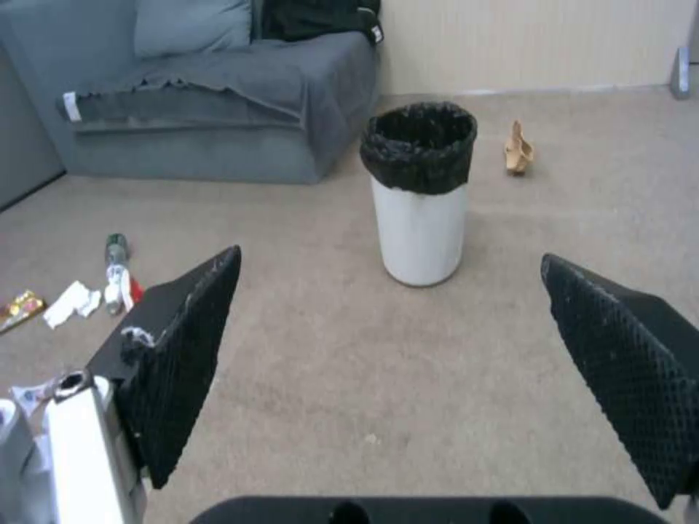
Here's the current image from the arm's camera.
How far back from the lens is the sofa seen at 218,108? 1.22 m
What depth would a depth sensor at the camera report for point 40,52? 1.49 m
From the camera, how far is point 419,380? 0.66 m
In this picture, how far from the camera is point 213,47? 1.57 m
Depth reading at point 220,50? 1.57 m
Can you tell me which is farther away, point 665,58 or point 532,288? point 665,58
